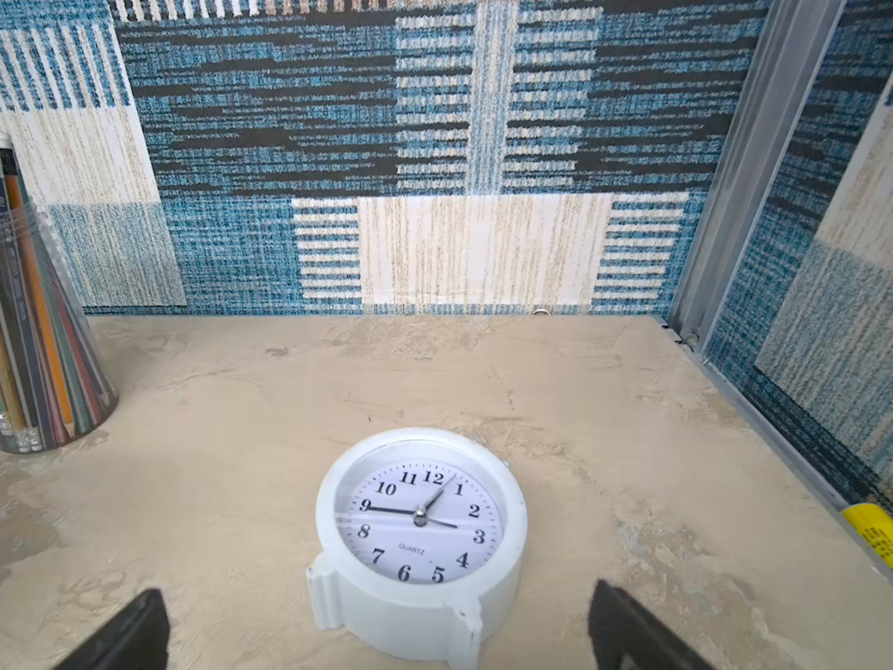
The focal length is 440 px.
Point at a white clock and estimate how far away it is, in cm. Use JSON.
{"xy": [421, 513], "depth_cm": 22.8}
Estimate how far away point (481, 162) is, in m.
0.435
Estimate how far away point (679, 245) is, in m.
0.450
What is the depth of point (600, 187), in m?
0.436
